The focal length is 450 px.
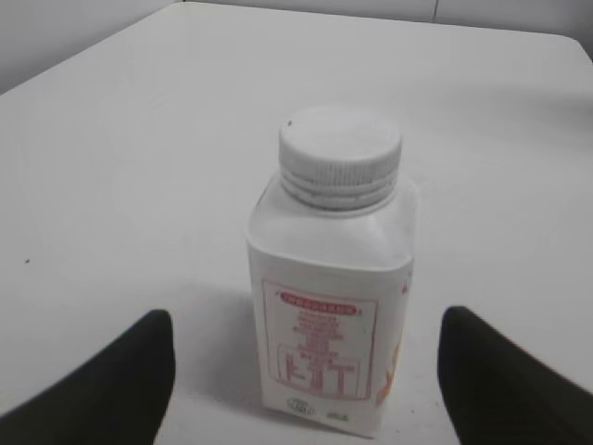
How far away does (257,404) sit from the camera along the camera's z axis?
191 millimetres

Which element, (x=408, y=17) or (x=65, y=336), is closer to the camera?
(x=65, y=336)

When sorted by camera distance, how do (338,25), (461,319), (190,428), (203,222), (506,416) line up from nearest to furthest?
(506,416) → (461,319) → (190,428) → (203,222) → (338,25)

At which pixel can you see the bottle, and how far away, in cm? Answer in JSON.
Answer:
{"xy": [329, 324], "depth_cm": 14.7}

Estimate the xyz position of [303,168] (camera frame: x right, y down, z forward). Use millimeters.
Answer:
(2, -11, 130)

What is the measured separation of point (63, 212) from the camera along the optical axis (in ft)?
0.950

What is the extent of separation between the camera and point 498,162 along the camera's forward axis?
35.1 cm

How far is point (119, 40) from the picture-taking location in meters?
0.554

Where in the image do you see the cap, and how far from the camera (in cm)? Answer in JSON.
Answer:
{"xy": [340, 149], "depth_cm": 12.8}

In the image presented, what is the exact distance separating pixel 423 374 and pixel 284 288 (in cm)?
9.9

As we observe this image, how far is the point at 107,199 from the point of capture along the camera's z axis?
0.303 metres

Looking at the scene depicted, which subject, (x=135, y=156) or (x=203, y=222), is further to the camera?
(x=135, y=156)

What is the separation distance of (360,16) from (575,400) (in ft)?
2.222

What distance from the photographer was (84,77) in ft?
1.512

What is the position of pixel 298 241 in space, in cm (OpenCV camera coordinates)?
(0.1, 1.0, 13.5)

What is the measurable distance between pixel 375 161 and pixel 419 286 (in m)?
0.139

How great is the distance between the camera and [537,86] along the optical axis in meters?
0.467

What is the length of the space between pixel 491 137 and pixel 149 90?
1.035 ft

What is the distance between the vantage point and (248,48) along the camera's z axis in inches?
21.36
